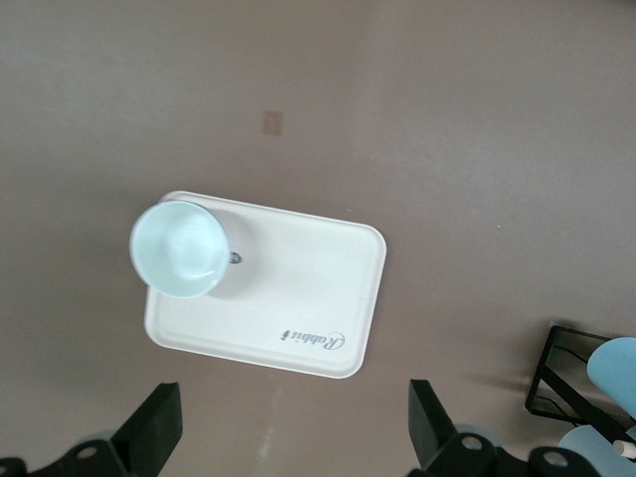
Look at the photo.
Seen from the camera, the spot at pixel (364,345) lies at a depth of 53.6cm.
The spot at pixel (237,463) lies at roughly 57.3cm from the camera.
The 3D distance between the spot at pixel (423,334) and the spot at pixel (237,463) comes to 34.0cm.
